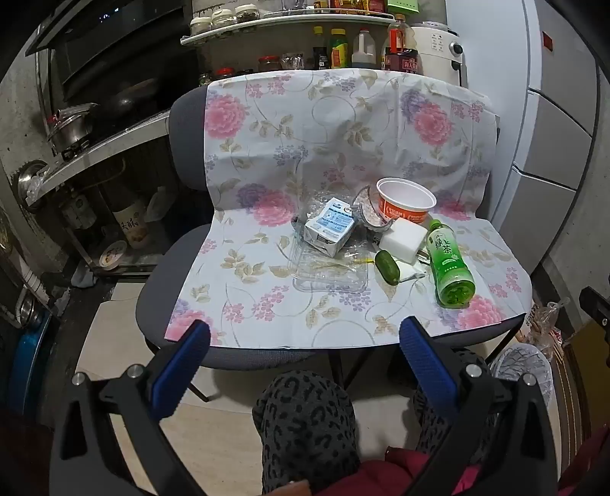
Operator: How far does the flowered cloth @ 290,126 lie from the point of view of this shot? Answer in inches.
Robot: Around 17.6 in
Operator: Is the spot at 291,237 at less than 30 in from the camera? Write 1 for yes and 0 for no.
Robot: 1
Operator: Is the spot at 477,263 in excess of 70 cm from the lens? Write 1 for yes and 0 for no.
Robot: 0
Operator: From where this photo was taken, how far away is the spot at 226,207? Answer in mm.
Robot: Around 564 mm
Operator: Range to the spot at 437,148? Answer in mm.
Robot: Around 465 mm
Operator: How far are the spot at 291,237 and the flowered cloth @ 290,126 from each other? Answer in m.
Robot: Around 0.244 m
